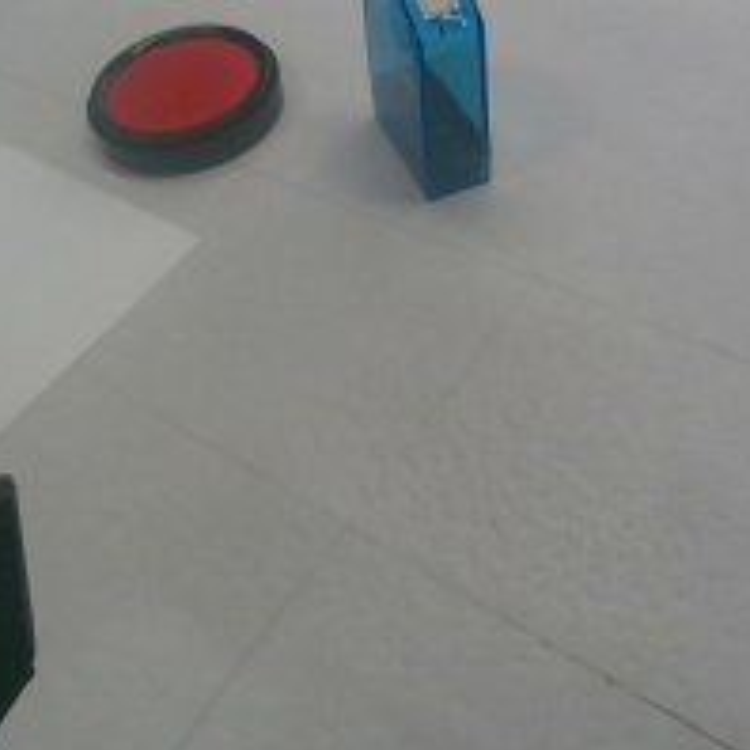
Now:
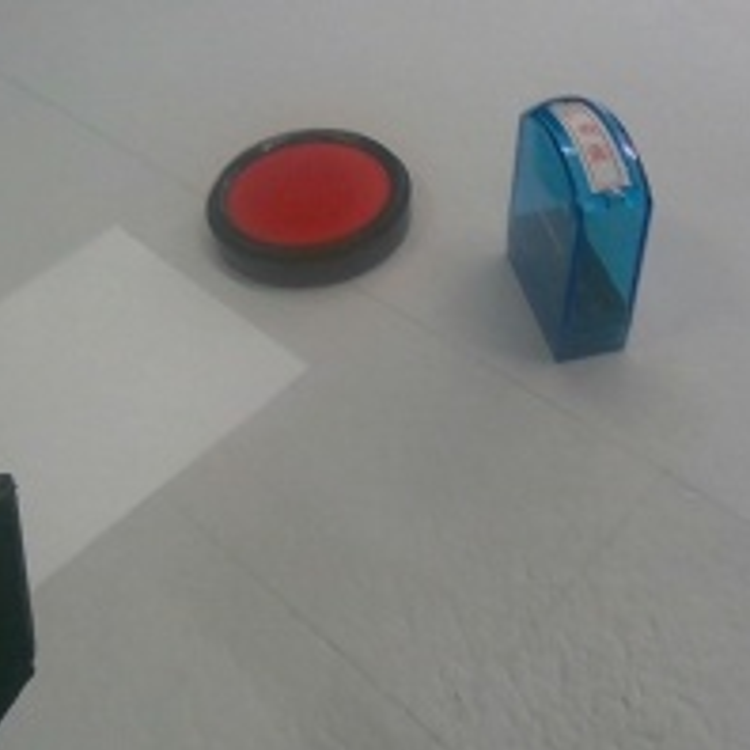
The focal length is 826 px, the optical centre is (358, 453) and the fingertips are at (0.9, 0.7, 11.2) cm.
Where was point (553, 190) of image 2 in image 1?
[398, 35]
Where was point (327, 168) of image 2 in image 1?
[197, 61]
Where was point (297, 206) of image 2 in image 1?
[172, 98]
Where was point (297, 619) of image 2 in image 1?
[213, 450]
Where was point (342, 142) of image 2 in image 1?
[209, 35]
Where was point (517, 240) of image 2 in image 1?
[380, 98]
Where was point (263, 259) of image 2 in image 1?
[145, 149]
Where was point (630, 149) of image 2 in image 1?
out of view
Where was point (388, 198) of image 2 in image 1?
[257, 78]
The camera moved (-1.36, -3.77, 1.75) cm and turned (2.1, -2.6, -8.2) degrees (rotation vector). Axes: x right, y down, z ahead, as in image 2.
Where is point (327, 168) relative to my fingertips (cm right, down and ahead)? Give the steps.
In image 1: (197, 61)
Lens distortion: small
Without the rotation = (197, 61) rotated by (-2.1, 2.6, 8.2) degrees = (292, 84)
Parallax in y = 84 − 168 = -84 px
Pixels from centre = 84 − 453 = -369 px
Depth = (focal length × move down − pixels from centre × move ahead) ÷ parallax = (826 × (-3.77) − (-369) × 1.75) ÷ (-84) = (-3114.02 − (-645.75)) ÷ (-84) = -2468.27 ÷ (-84) = 29.4 cm
Right of the camera = (x − centre x) × depth ÷ focal length = (327 − 358) × 29.4 ÷ 826 = -1.1 cm
Down from the camera = (y − centre y) × depth ÷ focal length = (168 − 453) × 29.4 ÷ 826 = -10.1 cm
Offset = (right, down, depth) − fingertips = (-1.1, -10.1, 29.4) − (0.9, 0.7, 11.2) = (-2.0, -10.8, 18.2) cm
Between the fingers? no
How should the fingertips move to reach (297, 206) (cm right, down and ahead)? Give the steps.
In image 1: (172, 98)
Lens distortion: small
Without the rotation = (172, 98) rotated by (-2.1, 2.6, 8.2) degrees = (262, 116)
Parallax in y = 116 − 206 = -90 px
Pixels from centre = 116 − 453 = -337 px
Depth = (focal length × move down − pixels from centre × move ahead) ÷ parallax = (826 × (-3.77) − (-337) × 1.75) ÷ (-90) = (-3114.02 − (-589.75)) ÷ (-90) = -2524.27 ÷ (-90) = 28.0 cm
Right of the camera = (x − centre x) × depth ÷ focal length = (297 − 358) × 28.0 ÷ 826 = -2.1 cm
Down from the camera = (y − centre y) × depth ÷ focal length = (206 − 453) × 28.0 ÷ 826 = -8.4 cm
Offset = (right, down, depth) − fingertips = (-2.1, -8.4, 28.0) − (0.9, 0.7, 11.2) = (-3.0, -9.1, 16.8) cm
Between the fingers? no
